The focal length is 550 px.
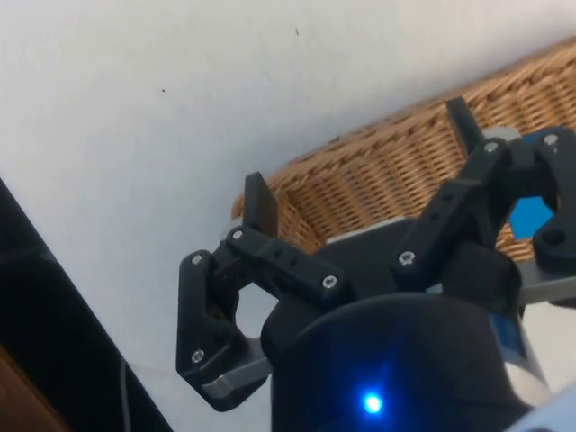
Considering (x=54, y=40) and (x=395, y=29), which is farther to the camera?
(x=54, y=40)

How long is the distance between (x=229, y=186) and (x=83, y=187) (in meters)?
0.13

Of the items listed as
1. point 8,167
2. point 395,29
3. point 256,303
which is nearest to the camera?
point 395,29

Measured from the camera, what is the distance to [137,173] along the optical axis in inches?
18.65

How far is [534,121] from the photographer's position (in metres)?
0.39

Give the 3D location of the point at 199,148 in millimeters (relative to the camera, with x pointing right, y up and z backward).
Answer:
(-75, 63, -450)

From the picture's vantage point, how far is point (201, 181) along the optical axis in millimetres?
471

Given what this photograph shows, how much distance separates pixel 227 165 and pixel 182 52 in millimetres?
98

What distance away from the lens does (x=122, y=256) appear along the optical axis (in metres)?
0.54

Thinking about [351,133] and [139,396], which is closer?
[351,133]

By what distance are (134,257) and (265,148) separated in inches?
7.46

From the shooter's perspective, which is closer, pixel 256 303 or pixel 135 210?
pixel 135 210

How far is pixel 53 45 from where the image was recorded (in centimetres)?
40.9

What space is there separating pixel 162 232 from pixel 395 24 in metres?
0.28

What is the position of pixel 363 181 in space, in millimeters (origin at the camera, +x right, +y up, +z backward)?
(58, 35, -431)

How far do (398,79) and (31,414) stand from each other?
730 millimetres

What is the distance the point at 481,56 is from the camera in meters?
0.38

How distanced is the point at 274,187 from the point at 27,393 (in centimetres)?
60.2

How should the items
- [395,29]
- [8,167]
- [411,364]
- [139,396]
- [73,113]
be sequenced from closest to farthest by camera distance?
1. [411,364]
2. [395,29]
3. [73,113]
4. [8,167]
5. [139,396]

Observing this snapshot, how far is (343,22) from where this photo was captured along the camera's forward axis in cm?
37.3

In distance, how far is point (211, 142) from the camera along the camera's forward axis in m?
0.45

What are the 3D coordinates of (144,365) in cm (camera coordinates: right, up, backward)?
(-17.2, -16.6, -65.0)

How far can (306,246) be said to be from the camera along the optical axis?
1.522 feet
